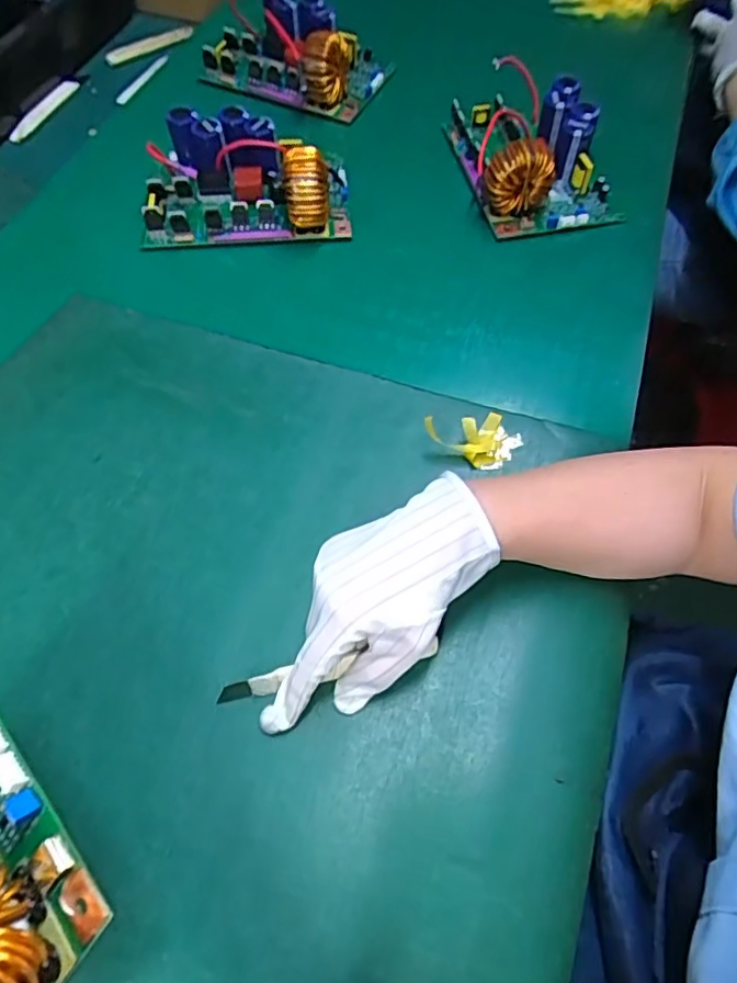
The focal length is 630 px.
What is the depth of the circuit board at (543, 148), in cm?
64.0
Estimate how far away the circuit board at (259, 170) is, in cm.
59.1
